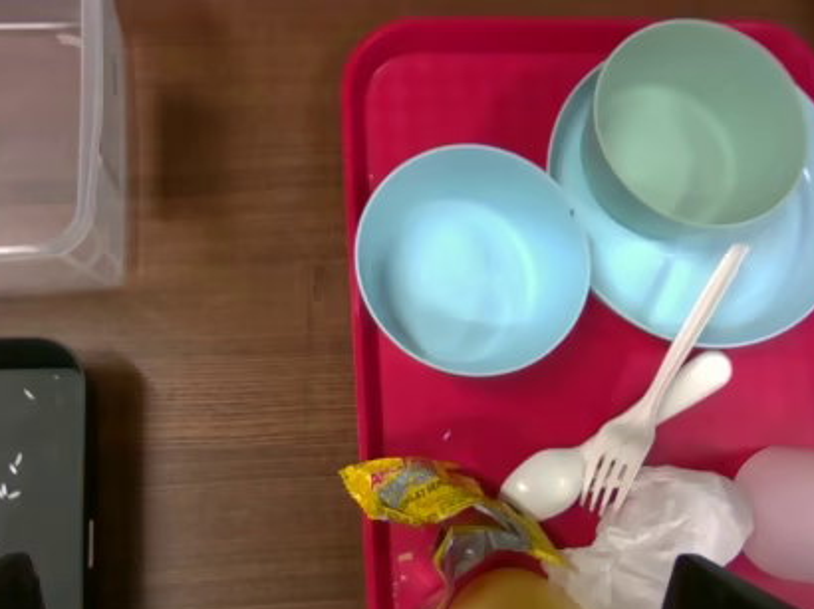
> Suppose the robot wants the white tissue to leave its view as fast as possible. Should it rotate the camera right or left?
(A) right
(B) left
B
> Suppose a robot drags the white tissue a little to the right. Relative to the image, is that away from the centre or toward the centre?
(A) toward the centre
(B) away from the centre
B
